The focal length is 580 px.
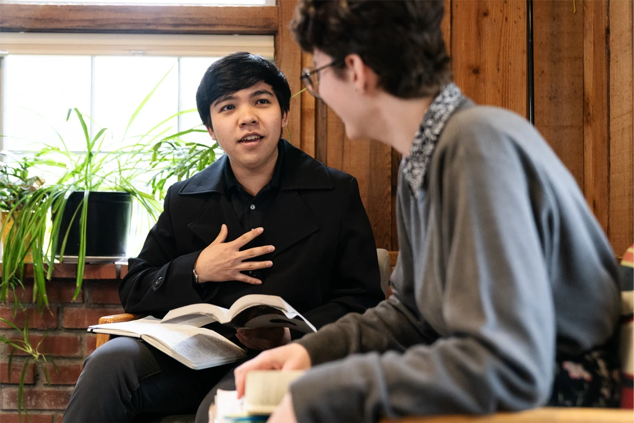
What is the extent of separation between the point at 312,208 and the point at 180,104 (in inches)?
40.0

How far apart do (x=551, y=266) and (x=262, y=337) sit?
2.76 feet

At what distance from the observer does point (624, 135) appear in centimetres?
185

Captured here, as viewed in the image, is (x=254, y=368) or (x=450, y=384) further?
(x=254, y=368)

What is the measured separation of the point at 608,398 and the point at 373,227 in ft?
4.75

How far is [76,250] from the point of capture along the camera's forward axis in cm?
208

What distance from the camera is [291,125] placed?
229 centimetres

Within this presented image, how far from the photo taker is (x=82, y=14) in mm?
2311

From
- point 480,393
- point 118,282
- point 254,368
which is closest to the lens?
point 480,393

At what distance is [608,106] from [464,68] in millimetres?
547

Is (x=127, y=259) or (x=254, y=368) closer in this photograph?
(x=254, y=368)

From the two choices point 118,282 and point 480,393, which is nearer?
point 480,393

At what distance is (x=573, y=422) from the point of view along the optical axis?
0.67 m

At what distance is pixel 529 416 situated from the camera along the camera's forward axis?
2.20 ft

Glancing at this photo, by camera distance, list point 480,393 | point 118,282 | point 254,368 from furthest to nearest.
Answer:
1. point 118,282
2. point 254,368
3. point 480,393

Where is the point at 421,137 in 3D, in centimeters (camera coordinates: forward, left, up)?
(89, -16, 11)

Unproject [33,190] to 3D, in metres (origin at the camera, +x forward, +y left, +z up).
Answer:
(2.07, 1.02, 0.08)

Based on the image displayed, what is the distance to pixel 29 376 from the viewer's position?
2131 millimetres

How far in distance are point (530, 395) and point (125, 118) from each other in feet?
7.12

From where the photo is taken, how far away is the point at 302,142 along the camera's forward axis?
2.30 meters

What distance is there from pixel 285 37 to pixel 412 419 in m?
1.89

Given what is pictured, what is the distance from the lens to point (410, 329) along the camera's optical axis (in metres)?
1.13

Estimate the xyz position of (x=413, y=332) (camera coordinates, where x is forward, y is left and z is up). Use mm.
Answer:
(1127, -188, -236)
